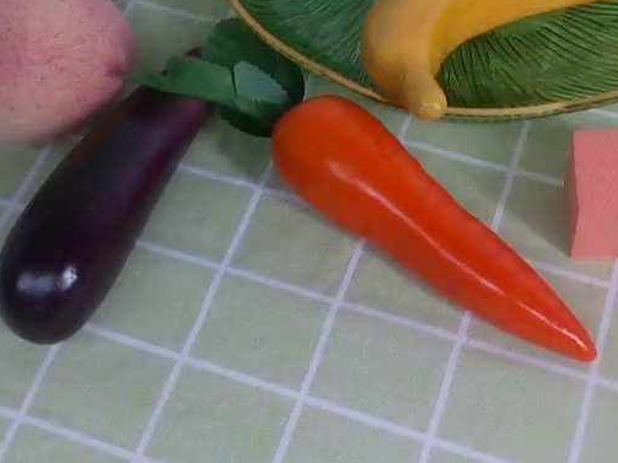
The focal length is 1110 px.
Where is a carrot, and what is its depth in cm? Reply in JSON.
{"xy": [349, 167], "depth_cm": 42.4}
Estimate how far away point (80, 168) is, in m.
0.431
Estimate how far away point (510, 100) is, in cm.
46.7
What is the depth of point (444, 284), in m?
0.414
